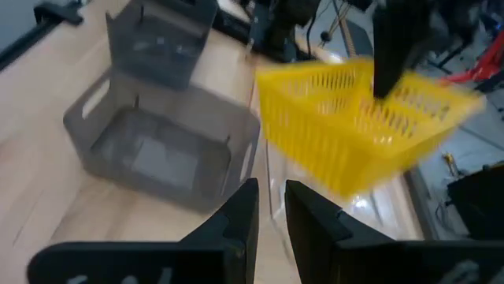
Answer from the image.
is the yellow basket at (356, 138) close enough for the fingertips if they can only reach 6 inches?
a) Yes
b) No
a)

Would reaching the dark grey basket at (165, 140) require the gripper fingertips to move farther than 20 inches in a straight line?
a) No
b) Yes
a)

